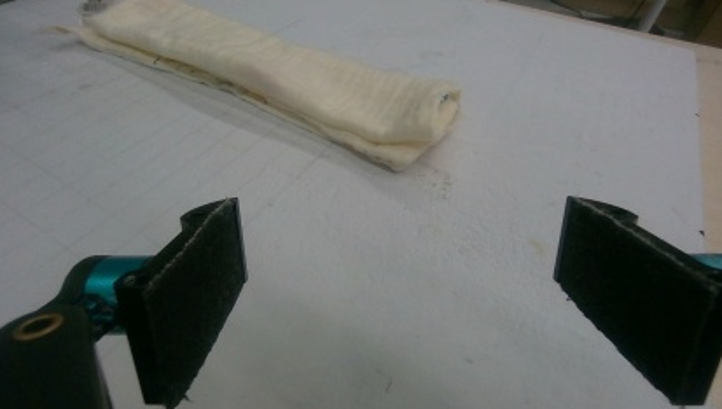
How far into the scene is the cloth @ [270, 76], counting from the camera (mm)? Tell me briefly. The range from the camera to the cloth @ [270, 76] is 230 mm.
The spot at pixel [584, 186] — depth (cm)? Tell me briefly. The z-distance from the camera to the spot at pixel [584, 186] is 21 cm.
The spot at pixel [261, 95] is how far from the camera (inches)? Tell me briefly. In this image, the depth of the spot at pixel [261, 95] is roughly 10 in.
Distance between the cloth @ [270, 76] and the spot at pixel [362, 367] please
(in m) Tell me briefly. Measured point to point, the cloth @ [270, 76] and the spot at pixel [362, 367] are 0.17 m apart.
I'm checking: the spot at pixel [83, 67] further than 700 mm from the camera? Nope.
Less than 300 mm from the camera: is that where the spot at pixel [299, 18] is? Nope.
